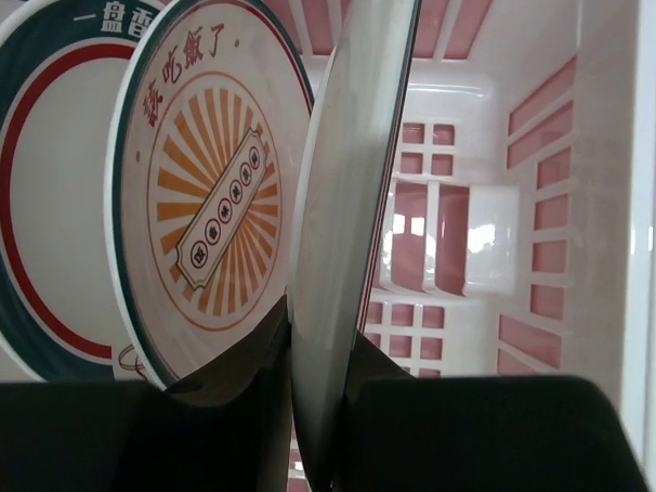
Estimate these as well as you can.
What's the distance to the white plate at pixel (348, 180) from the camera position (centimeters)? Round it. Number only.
9
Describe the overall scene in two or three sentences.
A dark gripper holds a plate seen nearly edge-on over a white plastic rack with slots and square openings, through which pink shows. To the left are two more plates with dark green rims and Chinese characters, one of them decorated with an orange sunburst.
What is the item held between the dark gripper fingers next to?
A plate with an orange sunburst design
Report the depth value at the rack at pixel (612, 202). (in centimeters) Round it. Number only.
15
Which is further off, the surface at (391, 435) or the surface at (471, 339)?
surface at (471, 339)
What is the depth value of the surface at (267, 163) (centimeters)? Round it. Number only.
22
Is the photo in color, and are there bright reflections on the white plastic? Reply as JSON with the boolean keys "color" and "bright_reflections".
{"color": true, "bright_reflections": true}
